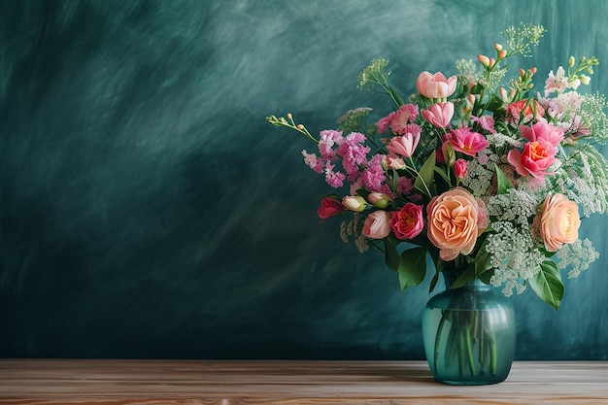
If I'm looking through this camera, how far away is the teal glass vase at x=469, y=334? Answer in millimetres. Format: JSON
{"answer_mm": 1447}
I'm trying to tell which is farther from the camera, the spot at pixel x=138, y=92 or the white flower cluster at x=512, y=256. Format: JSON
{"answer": "spot at pixel x=138, y=92"}
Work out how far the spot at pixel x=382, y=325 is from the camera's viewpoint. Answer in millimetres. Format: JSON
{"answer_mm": 1669}
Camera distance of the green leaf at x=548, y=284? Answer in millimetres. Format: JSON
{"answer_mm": 1444}
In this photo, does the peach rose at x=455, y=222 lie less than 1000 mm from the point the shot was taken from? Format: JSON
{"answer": false}
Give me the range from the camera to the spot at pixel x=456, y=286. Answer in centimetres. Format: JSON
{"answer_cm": 145.0}
